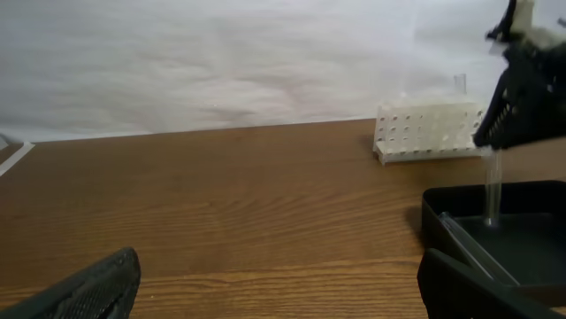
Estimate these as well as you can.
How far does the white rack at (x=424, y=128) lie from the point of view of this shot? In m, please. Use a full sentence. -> The camera sees the white rack at (x=424, y=128) at a depth of 0.448 meters.
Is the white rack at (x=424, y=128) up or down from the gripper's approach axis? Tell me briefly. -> Shift down.
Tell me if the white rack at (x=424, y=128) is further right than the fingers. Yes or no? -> yes
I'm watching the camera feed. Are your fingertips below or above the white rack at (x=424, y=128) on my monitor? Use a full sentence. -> In the 2D image, the fingertips are below the white rack at (x=424, y=128).
